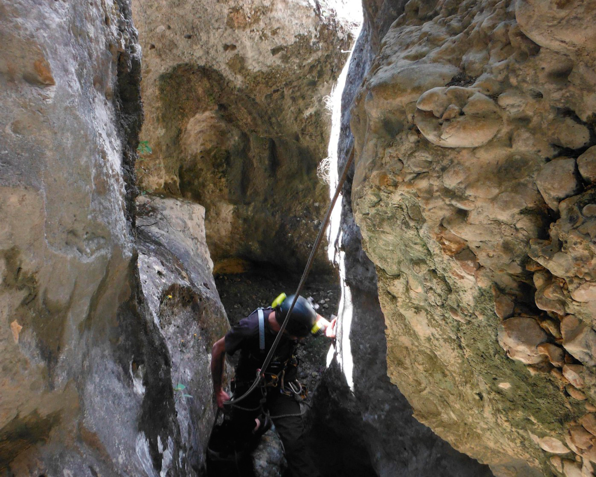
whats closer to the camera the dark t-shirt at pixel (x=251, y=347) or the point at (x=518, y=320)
the point at (x=518, y=320)
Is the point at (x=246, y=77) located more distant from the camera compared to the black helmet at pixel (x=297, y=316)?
yes
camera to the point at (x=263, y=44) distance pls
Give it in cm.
~445.9 cm
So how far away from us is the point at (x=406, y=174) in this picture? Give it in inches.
~72.4 in
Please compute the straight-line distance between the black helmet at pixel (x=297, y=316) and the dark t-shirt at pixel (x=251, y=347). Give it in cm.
~42.5 cm
